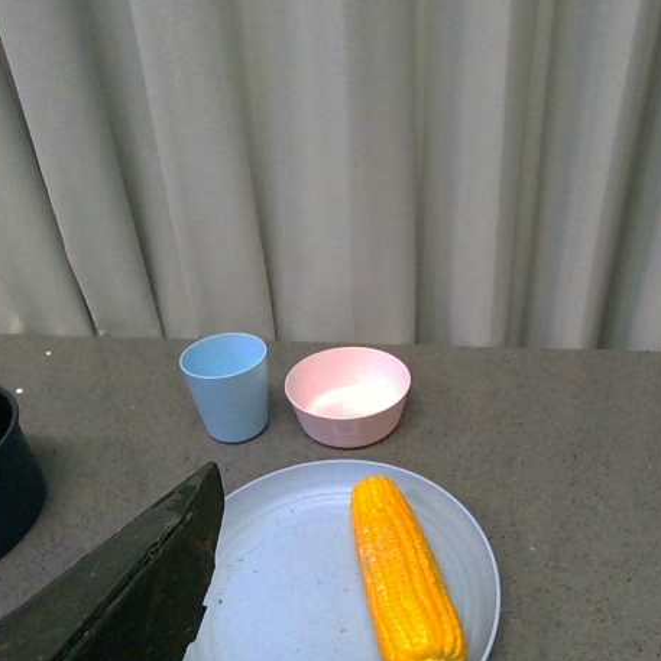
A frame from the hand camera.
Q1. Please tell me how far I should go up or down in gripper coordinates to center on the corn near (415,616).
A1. 0.230 m down

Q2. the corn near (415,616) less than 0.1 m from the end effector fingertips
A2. Nope

